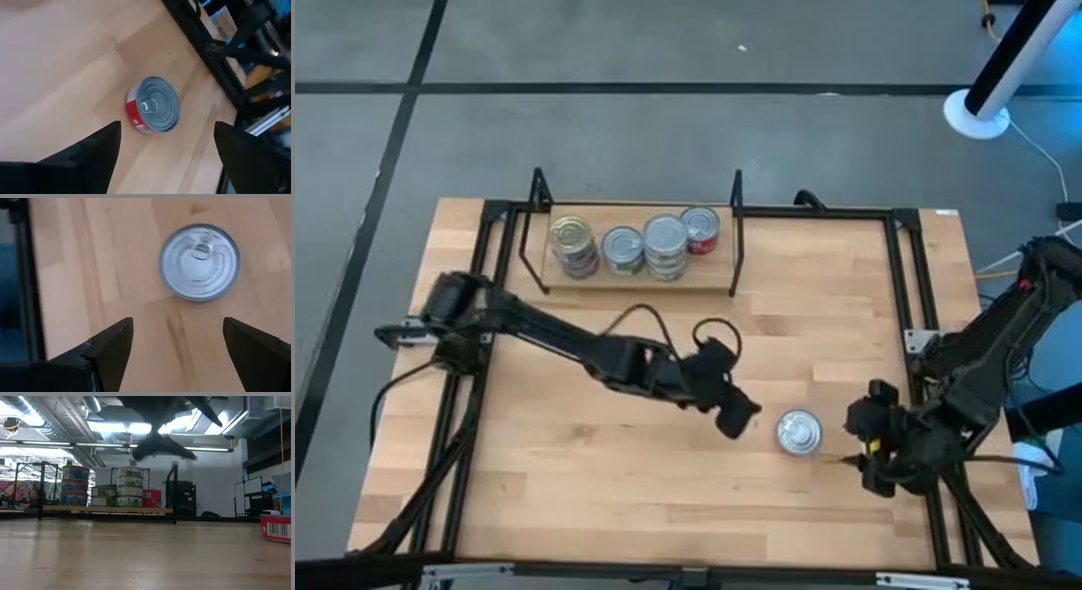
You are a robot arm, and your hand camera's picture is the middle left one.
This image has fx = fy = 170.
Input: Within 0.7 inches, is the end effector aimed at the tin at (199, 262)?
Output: No
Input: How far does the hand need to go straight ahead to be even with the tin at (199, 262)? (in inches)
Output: Approximately 3.7 inches
